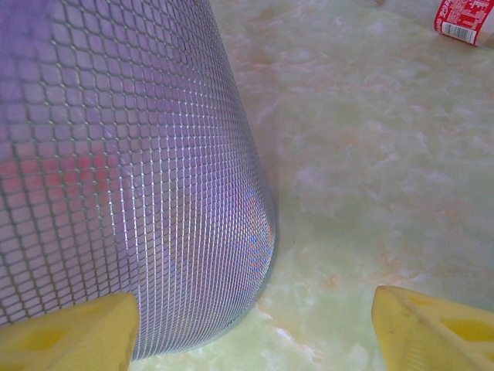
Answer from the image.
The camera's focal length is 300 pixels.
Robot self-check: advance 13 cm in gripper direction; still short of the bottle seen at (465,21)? Yes
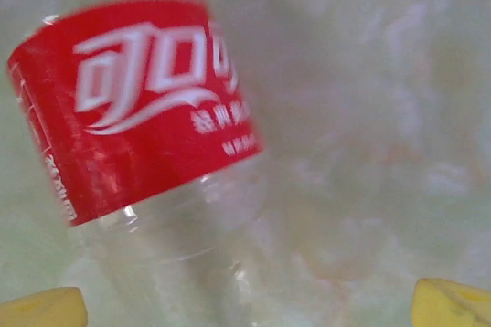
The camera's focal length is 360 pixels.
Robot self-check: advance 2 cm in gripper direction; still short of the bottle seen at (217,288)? Yes
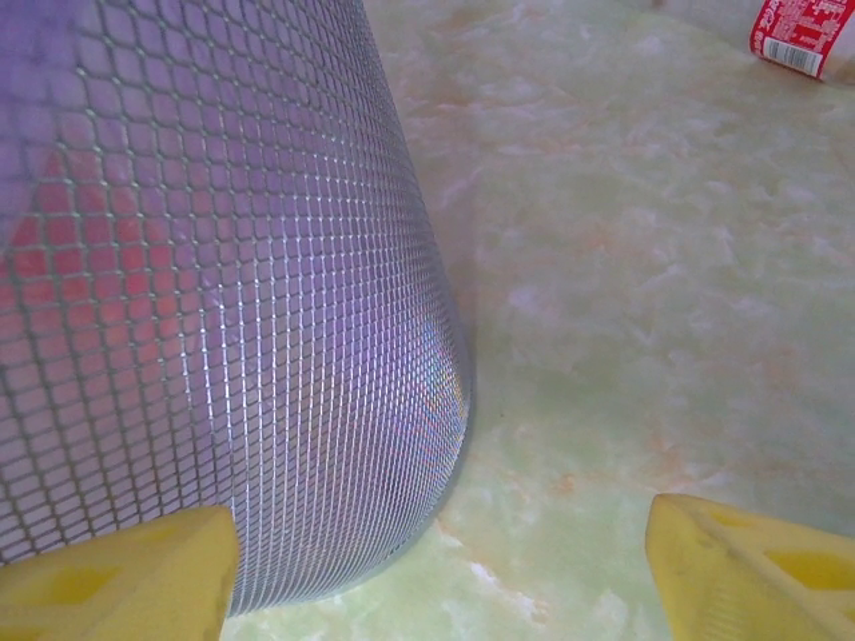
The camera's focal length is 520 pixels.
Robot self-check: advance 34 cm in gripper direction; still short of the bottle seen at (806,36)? No
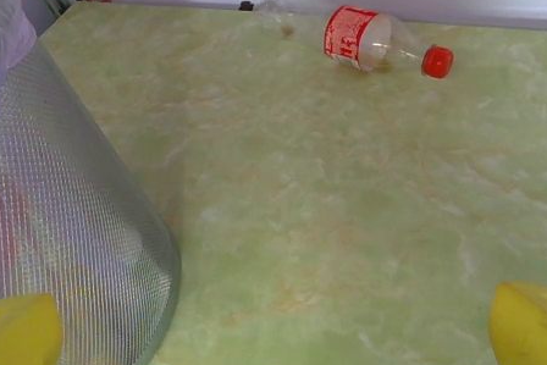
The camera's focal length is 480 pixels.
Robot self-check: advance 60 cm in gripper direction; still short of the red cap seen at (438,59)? No
